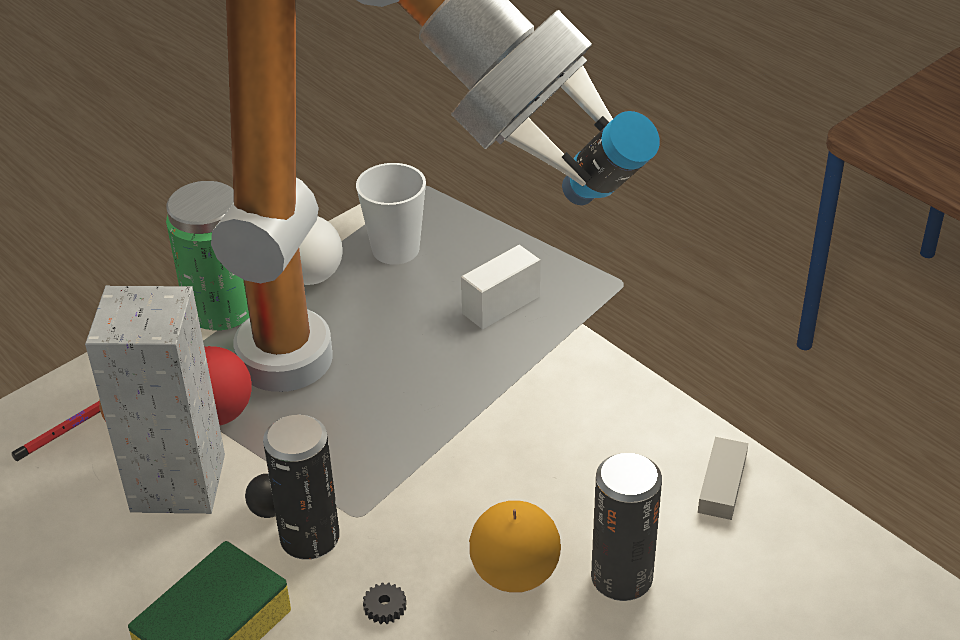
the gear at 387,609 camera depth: 1.25 m
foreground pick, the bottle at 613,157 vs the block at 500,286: The bottle
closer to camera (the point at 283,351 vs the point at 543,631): The point at 543,631
